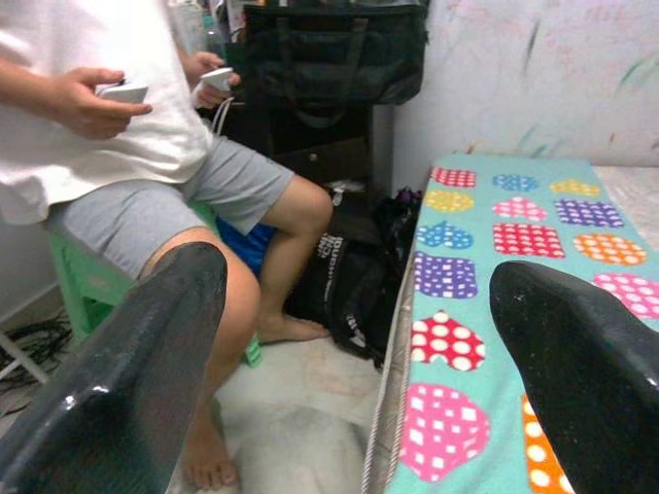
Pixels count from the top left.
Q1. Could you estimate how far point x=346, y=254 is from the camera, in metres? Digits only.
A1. 1.172

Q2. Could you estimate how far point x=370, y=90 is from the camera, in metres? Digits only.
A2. 0.997

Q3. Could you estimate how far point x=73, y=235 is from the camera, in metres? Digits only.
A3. 0.654

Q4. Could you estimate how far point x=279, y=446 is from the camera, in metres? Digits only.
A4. 0.942

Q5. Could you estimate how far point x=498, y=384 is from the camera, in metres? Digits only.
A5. 0.552

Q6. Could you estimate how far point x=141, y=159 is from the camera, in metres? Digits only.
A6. 0.713

